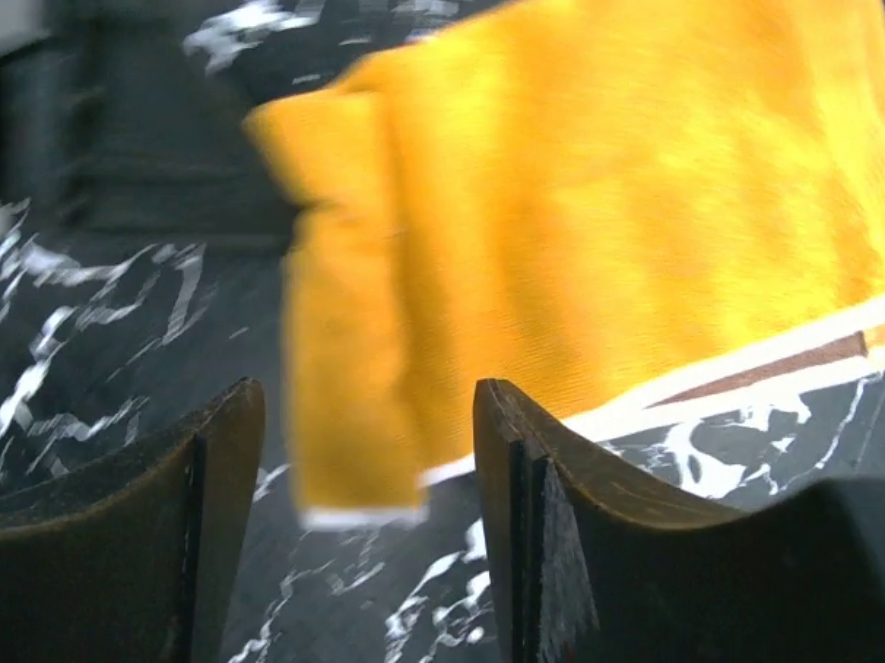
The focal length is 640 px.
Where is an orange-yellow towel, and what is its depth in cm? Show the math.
Location: (609, 181)
Edge pixels: (515, 4), (644, 427)
Size in the image = √((644 - 515)² + (427 - 4)²) = 442 px
True size ≈ 14.0 cm
Distance = focal length · true size / size in the image = 640 · 14.0 / 442 = 20.3 cm
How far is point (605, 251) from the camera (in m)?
0.19
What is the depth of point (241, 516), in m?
0.12
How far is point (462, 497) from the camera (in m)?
0.22
